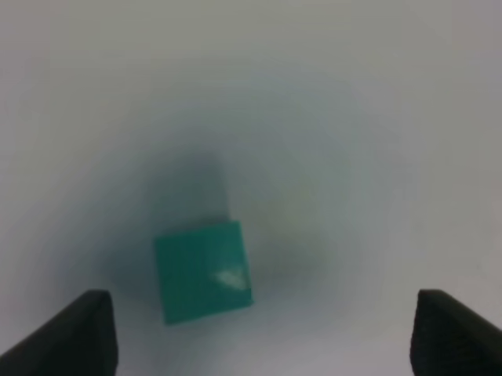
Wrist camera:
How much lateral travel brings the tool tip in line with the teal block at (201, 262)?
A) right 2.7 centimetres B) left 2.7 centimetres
B
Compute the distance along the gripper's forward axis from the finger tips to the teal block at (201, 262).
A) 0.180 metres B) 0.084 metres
B
